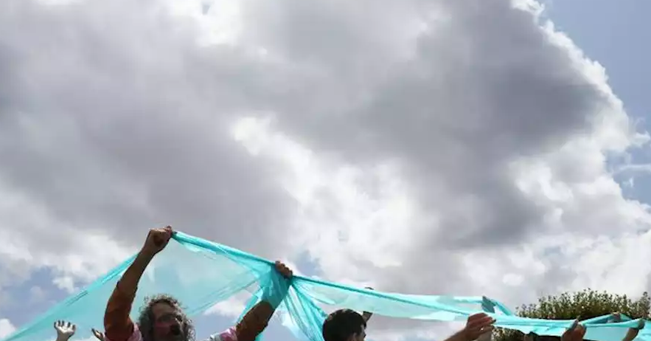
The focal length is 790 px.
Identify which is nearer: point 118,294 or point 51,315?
point 118,294

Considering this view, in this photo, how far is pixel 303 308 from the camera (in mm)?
5633

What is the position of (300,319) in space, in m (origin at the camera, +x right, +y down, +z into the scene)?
(-0.18, 1.08, 5.70)

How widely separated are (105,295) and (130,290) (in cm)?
181

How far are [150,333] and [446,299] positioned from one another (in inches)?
88.2

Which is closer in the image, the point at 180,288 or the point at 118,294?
the point at 118,294

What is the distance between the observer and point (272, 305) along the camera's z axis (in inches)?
202

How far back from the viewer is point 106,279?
18.2 ft

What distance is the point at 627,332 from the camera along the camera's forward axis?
5.47 meters

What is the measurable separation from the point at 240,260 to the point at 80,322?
1.30 m

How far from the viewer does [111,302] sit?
3877mm

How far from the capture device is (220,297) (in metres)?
5.62

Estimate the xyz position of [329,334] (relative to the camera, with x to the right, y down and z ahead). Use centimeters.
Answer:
(2, 88, 419)

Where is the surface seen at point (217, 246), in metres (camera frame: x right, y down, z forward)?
(-0.76, 0.53, 5.46)

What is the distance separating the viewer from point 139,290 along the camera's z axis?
17.6ft

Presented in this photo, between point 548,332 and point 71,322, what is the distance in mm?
3355

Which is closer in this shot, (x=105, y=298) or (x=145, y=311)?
(x=145, y=311)

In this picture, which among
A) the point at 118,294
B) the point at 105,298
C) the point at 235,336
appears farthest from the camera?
the point at 105,298

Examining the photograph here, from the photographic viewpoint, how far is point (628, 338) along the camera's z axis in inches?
212

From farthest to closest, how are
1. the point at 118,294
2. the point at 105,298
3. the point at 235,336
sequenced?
the point at 105,298, the point at 235,336, the point at 118,294

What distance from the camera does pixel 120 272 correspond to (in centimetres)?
555

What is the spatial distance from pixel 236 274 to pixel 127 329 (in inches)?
65.1

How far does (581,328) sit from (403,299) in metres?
1.57
